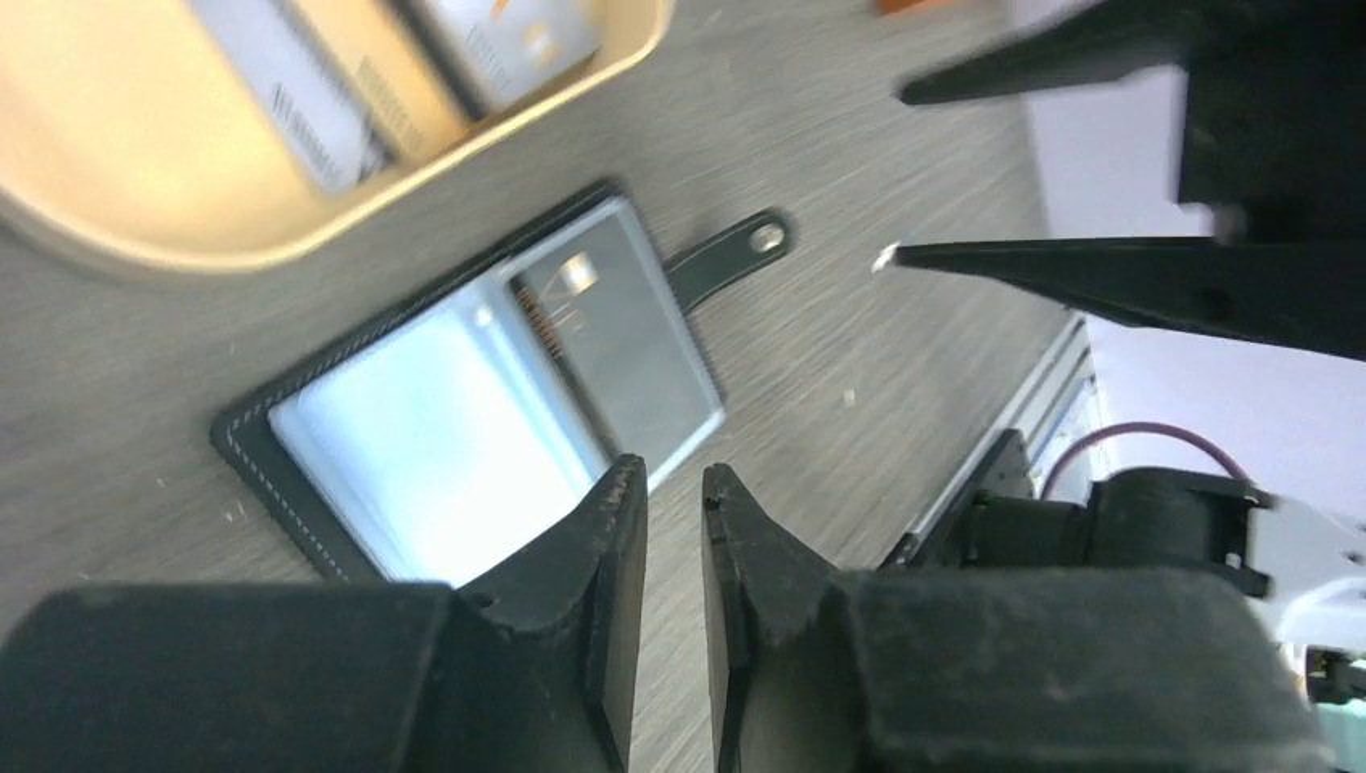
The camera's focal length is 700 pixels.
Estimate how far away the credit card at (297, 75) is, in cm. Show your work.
Physical size ≈ 2.1 cm
Edge pixels: (260, 103), (324, 57)
Size in pixels = √((324 − 260)² + (103 − 57)²) = 79 px
Depth = focal length × physical size / size in pixels = 700 × 2.1 / 79 = 18.6 cm
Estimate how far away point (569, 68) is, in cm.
23.3
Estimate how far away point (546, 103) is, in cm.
19.7
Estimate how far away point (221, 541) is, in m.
0.170
